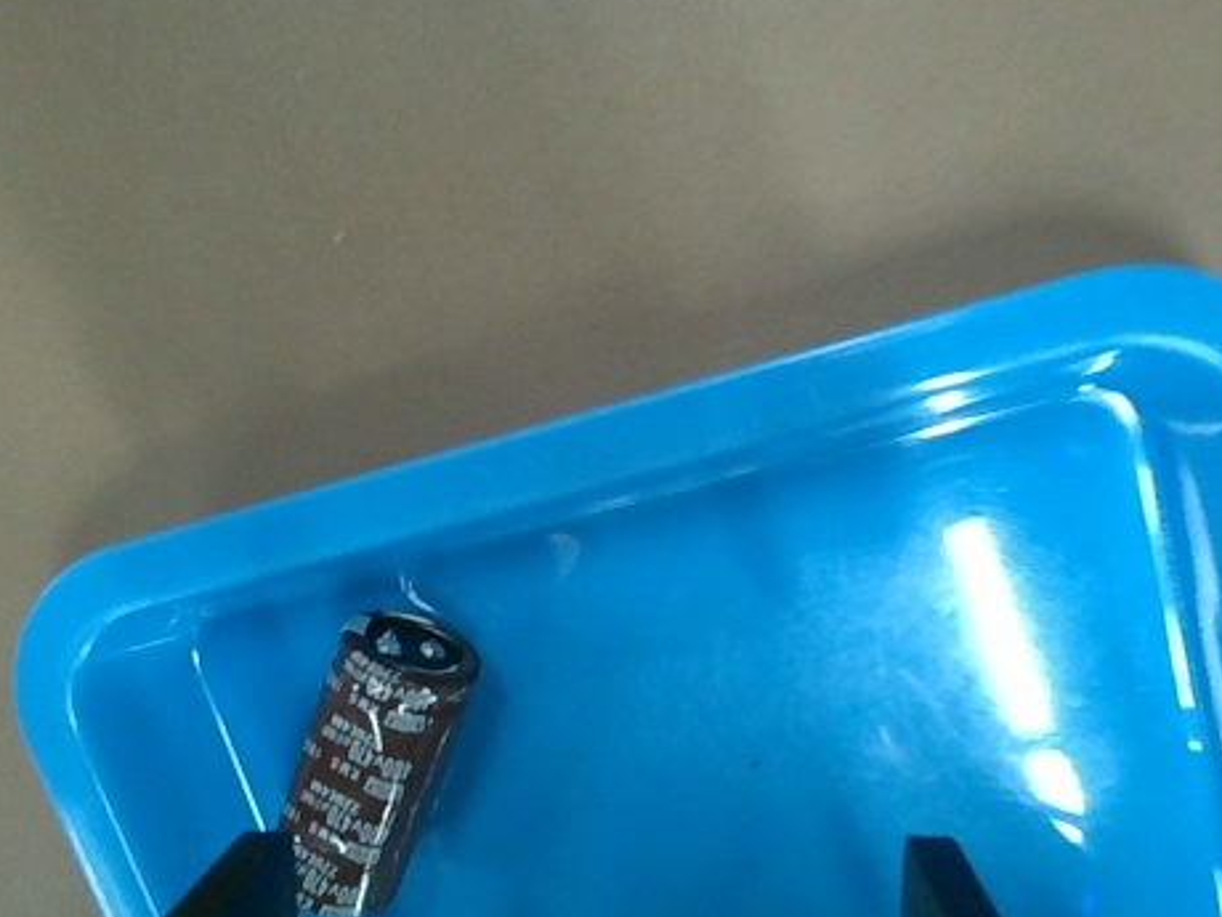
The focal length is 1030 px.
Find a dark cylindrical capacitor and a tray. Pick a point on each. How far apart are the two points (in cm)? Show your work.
Dark cylindrical capacitor: pixel (399, 684), depth: about 20.5 cm
Tray: pixel (1002, 572), depth: about 21.6 cm
Difference across the image: about 12.6 cm
Depth difference = 21.6 - 20.5 = 1.1 cm
Total distance = sqrt(difference across the image^2 + depth difference^2) = sqrt(12.6^2 + 1.1^2) = 12.6 cm
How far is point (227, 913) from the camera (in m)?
0.127
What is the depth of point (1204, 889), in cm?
22.8
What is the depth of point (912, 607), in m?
0.220
